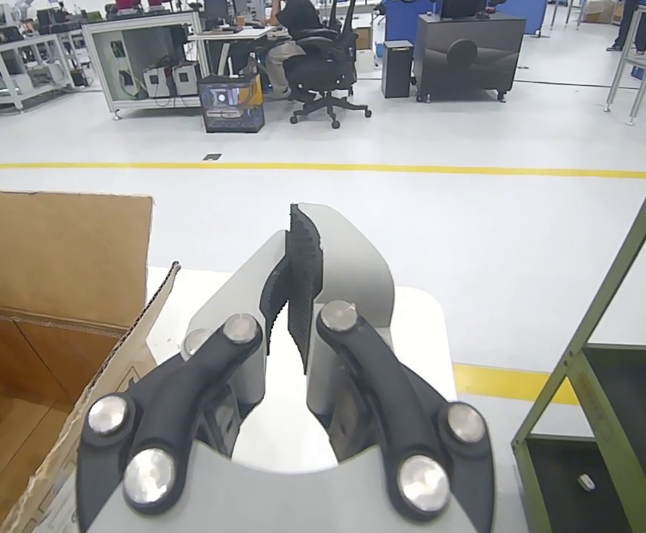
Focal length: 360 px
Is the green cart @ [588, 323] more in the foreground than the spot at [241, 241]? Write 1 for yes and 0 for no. 1
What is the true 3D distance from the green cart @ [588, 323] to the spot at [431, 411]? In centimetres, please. About 68.5 cm
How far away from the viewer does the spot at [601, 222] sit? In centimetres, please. About 173.6 cm
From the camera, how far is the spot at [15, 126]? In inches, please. About 130.2 in
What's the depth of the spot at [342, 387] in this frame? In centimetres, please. About 8.6 cm
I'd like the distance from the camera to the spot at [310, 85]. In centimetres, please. About 275.6 cm
